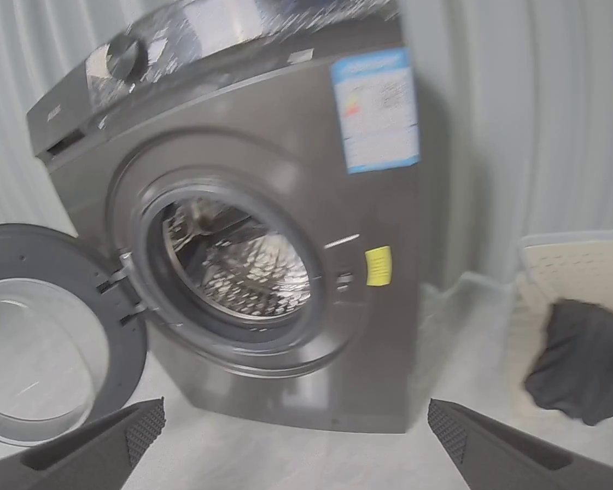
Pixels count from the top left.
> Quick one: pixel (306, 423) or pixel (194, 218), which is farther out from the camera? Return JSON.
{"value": "pixel (194, 218)"}
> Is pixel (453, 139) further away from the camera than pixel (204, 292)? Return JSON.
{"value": true}
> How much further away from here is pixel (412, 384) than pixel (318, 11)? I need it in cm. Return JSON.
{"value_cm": 24.3}
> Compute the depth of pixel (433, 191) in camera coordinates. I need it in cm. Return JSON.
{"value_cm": 81.5}
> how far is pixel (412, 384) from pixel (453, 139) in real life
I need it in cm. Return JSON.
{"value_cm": 61.4}
